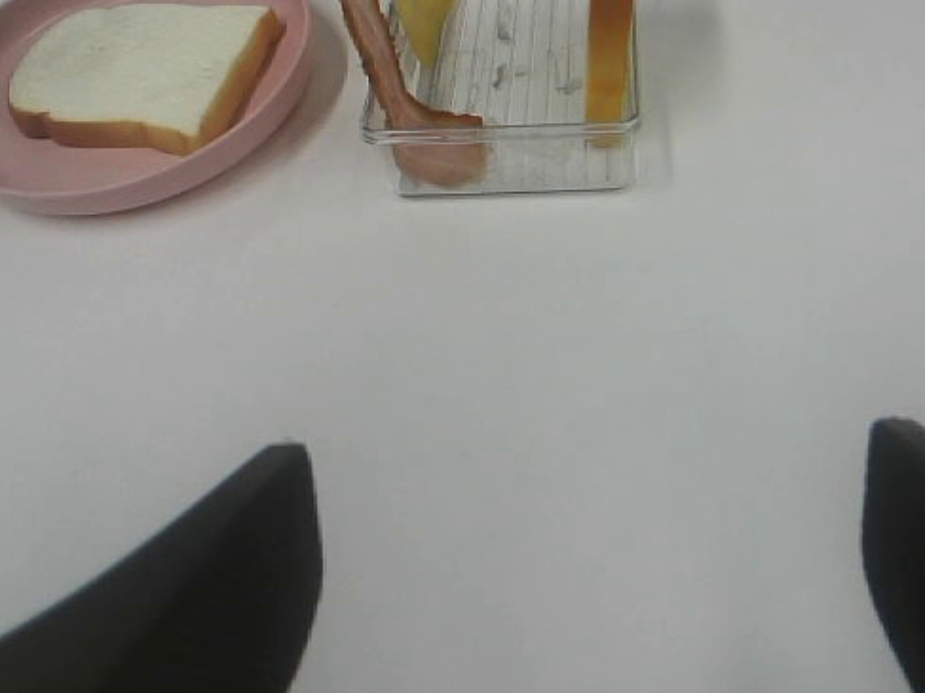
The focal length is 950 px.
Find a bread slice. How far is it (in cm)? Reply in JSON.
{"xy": [133, 74], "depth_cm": 51.6}
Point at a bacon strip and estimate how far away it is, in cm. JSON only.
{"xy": [447, 166], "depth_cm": 46.5}
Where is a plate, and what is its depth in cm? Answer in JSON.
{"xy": [37, 175], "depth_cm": 50.0}
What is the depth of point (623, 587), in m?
0.348
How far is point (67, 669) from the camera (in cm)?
7.1
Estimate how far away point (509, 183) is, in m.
0.474
